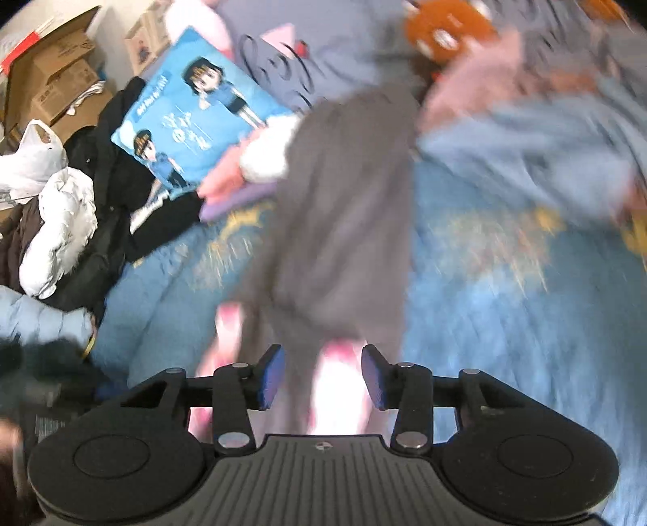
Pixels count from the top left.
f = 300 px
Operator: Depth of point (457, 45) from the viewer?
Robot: 316 mm
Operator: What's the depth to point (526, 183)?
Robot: 238 mm
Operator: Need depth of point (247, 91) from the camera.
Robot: 620 mm
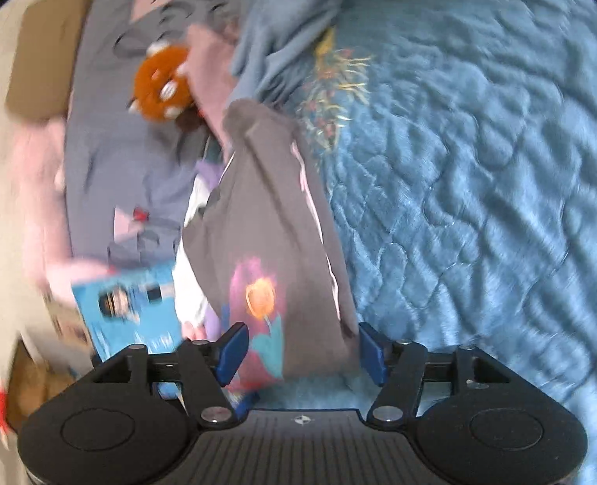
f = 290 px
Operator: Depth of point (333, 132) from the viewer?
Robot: 190 mm
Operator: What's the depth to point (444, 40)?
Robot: 106 mm
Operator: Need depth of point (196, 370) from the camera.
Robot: 71 mm
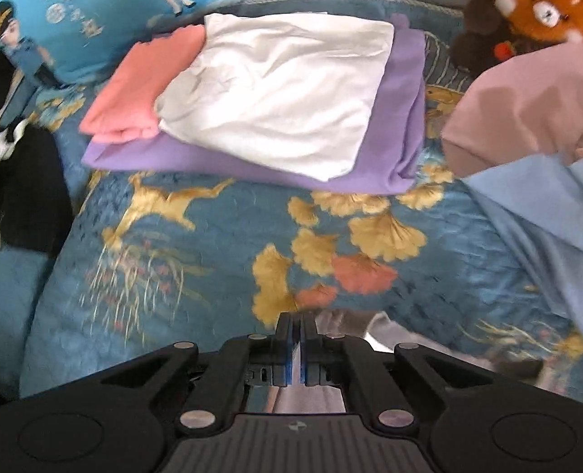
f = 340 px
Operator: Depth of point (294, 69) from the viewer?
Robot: 285 mm
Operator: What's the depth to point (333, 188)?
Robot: 280 mm
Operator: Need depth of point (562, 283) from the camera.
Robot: 207 mm
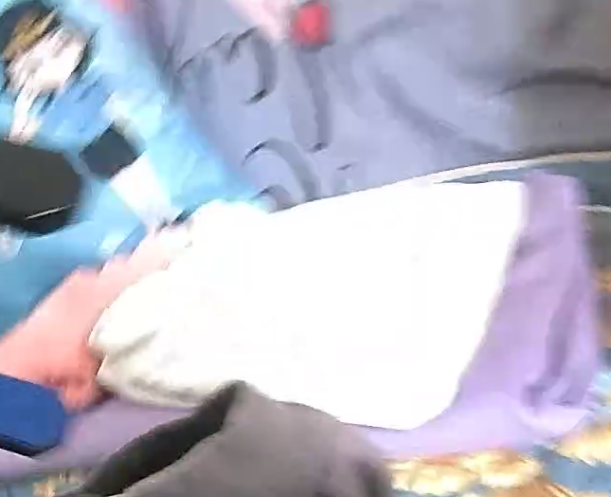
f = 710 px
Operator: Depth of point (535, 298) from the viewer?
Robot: 351 mm
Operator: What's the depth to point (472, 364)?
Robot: 311 mm
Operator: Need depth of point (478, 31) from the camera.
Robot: 539 mm
